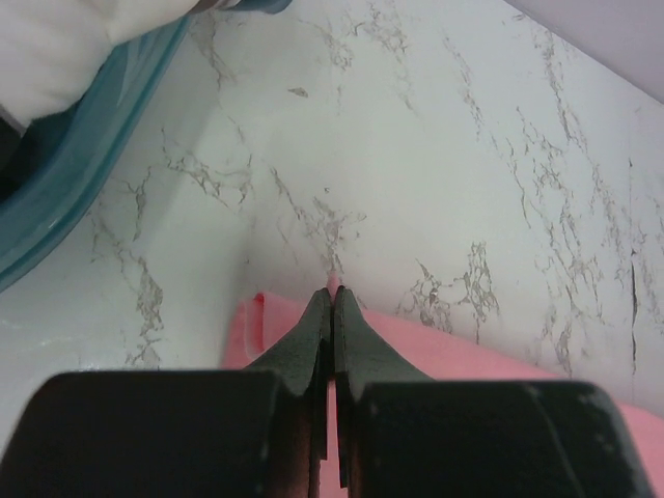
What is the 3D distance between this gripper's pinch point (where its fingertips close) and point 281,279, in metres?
0.068

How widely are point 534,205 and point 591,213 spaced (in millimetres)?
62

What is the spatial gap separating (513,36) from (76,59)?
33.2 centimetres

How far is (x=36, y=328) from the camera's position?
0.549 ft

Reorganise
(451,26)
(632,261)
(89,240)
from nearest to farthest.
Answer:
(89,240) → (451,26) → (632,261)

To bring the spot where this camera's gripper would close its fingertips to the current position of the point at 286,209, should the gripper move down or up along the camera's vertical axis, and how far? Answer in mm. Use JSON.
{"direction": "up", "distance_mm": 41}

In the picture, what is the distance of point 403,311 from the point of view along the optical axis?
0.770ft

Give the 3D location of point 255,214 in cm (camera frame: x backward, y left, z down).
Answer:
(-21.4, 4.3, -1.9)

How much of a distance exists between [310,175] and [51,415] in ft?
0.679

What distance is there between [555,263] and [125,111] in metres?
0.283

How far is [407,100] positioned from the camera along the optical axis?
271mm

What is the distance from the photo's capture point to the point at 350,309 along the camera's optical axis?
11.9 centimetres

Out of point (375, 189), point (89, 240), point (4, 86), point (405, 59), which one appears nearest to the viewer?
point (4, 86)

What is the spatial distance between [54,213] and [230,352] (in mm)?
106

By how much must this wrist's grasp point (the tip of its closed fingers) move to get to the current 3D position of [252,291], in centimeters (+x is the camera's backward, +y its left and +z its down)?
(-5.5, 4.1, 0.2)

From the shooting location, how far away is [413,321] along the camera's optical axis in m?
0.236

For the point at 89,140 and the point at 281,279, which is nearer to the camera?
the point at 89,140

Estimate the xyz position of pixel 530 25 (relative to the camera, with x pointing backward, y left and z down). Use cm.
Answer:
(-34.2, -16.4, -19.2)

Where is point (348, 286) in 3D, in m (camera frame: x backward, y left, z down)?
(-0.225, -0.005, 0.020)

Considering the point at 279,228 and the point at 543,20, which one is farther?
the point at 543,20

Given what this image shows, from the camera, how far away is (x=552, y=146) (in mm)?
318

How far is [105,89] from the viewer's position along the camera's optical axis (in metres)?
0.119

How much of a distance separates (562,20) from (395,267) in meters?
0.281

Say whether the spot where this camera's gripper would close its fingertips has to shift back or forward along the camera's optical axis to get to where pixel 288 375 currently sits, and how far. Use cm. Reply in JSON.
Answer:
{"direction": "back", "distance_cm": 7.4}

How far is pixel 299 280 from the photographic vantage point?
0.215 meters

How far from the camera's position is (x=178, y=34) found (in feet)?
0.431

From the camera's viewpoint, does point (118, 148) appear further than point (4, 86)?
Yes
